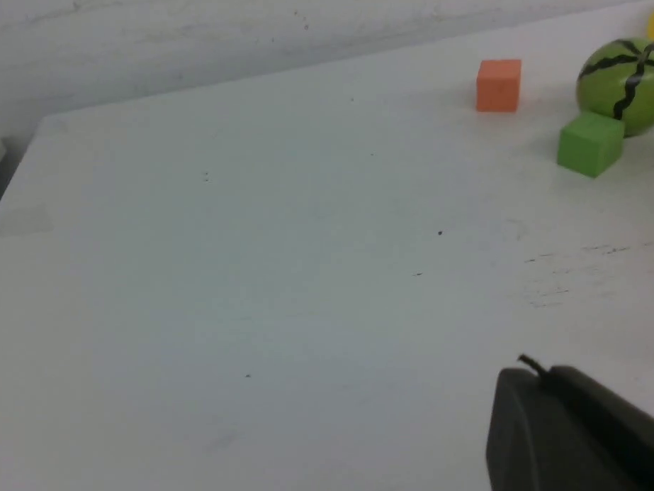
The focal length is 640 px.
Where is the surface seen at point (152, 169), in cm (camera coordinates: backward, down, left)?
(-64.3, -7.8, 17.7)

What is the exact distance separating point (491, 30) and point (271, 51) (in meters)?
0.260

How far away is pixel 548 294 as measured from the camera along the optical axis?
437 millimetres

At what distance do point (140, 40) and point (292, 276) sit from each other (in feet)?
1.401

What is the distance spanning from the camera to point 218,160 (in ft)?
2.083

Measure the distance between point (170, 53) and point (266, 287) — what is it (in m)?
0.416

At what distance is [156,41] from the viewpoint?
0.761 metres

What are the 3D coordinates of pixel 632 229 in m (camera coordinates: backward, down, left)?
(-0.470, -0.011, -0.216)

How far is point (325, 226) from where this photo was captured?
0.529 meters

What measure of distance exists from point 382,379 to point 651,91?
310 mm

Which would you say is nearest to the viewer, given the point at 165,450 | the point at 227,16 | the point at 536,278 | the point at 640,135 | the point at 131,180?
the point at 165,450

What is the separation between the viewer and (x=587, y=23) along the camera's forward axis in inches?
28.03

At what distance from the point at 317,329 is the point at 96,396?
15.9 centimetres

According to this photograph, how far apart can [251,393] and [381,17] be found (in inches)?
20.03

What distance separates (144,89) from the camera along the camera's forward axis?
801mm

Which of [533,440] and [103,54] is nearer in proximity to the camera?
[533,440]

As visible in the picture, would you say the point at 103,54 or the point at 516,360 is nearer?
the point at 516,360

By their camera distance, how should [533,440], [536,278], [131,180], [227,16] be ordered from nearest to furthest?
[533,440], [536,278], [131,180], [227,16]

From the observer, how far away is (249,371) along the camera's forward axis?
42.8 cm

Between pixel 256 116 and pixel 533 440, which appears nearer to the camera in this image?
pixel 533 440

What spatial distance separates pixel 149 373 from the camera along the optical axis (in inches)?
17.34

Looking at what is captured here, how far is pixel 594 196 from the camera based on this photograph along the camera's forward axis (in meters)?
0.502

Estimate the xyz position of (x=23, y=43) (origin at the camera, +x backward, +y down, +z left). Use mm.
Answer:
(-752, -241, 363)
